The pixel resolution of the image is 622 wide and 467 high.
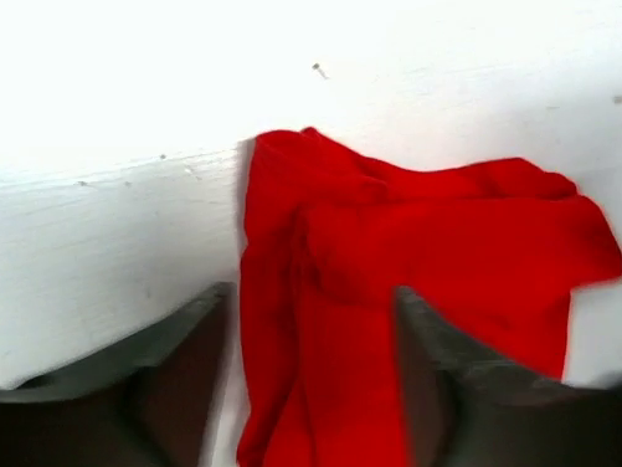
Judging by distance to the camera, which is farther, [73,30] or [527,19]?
[527,19]

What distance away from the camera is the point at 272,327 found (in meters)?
0.244

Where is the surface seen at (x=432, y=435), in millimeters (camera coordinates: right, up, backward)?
(23, -38, -90)

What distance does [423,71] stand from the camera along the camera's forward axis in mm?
263

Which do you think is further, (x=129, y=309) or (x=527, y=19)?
(x=527, y=19)

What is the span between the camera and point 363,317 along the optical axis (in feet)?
0.717

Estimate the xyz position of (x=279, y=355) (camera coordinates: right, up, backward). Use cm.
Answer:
(-1.5, -6.1, -24.5)

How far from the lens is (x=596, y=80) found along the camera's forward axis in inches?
11.74

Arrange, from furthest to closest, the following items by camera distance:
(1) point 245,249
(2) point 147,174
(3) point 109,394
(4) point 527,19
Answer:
(4) point 527,19, (1) point 245,249, (2) point 147,174, (3) point 109,394

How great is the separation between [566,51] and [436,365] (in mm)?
275

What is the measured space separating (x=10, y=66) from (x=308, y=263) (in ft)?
0.493

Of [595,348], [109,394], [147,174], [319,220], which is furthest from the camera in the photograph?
[595,348]

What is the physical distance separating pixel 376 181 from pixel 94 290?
143 mm

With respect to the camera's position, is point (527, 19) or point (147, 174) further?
point (527, 19)

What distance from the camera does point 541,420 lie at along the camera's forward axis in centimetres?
4.5

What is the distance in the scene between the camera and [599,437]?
40mm

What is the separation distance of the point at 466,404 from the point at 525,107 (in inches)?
10.34

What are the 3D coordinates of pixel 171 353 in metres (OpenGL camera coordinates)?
(-0.028, -0.024, -0.097)

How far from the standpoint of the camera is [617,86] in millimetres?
304

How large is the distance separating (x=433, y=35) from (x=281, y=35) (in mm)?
85

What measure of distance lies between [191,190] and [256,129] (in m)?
0.043

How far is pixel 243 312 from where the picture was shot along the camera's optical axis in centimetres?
24.7

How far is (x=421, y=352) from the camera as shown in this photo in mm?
100
